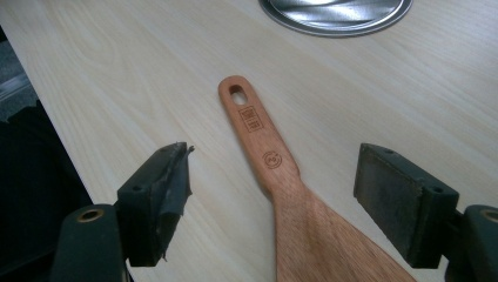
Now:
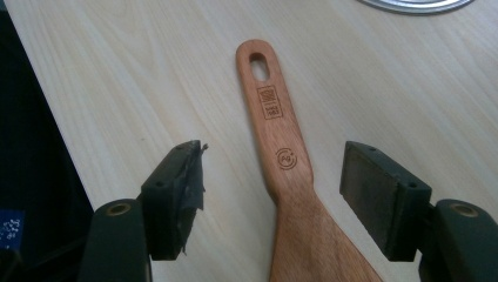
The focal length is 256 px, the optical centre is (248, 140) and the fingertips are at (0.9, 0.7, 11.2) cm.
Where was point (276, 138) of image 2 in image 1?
[261, 145]
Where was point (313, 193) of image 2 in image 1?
[300, 183]
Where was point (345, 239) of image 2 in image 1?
[339, 218]
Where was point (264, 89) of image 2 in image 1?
[245, 110]
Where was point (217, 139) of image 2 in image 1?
[211, 156]
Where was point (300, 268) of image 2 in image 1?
[303, 252]
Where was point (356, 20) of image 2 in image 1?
[311, 48]
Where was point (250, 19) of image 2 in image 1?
[226, 64]
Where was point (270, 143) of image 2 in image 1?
[256, 150]
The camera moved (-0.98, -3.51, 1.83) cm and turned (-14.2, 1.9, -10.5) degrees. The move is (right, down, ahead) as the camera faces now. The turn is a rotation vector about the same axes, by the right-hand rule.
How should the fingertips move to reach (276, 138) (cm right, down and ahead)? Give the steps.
Match in image 1: (261, 145)
Lens distortion: small
Corrected for the turn = (261, 145) rotated by (14.2, -1.9, 10.5) degrees = (257, 82)
Disparity in y = 82 - 138 = -56 px
Pixels from centre = 82 - 140 = -58 px
Depth = (focal length * move down - pixels from centre * move ahead) / disparity = (256 * (-3.51) - (-58) * 1.83) / (-56) = (-898.56 - (-106.14)) / (-56) = -792.42 / (-56) = 14.2 cm
Right of the camera = (x - centre x) * depth / focal length = (276 - 248) * 14.2 / 256 = 1.6 cm
Down from the camera = (y - centre y) * depth / focal length = (138 - 140) * 14.2 / 256 = -0.1 cm
Offset = (right, down, depth) - fingertips = (1.6, -0.1, 14.2) - (0.9, 0.7, 11.2) = (0.7, -0.8, 3.0) cm
If I closed now, would that point be between the fingertips? no
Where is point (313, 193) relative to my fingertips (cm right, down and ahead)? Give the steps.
Match in image 1: (300, 183)
Lens distortion: small
Corrected for the turn = (300, 183) rotated by (14.2, -1.9, 10.5) degrees = (288, 127)
Disparity in y = 127 - 193 = -66 px
Pixels from centre = 127 - 140 = -13 px
Depth = (focal length * move down - pixels from centre * move ahead) / disparity = (256 * (-3.51) - (-13) * 1.83) / (-66) = (-898.56 - (-23.79)) / (-66) = -874.77 / (-66) = 13.3 cm
Right of the camera = (x - centre x) * depth / focal length = (313 - 248) * 13.3 / 256 = 3.4 cm
Down from the camera = (y - centre y) * depth / focal length = (193 - 140) * 13.3 / 256 = 2.8 cm
Offset = (right, down, depth) - fingertips = (3.4, 2.8, 13.3) - (0.9, 0.7, 11.2) = (2.5, 2.1, 2.1) cm
If I closed now, would that point be between the fingertips? no
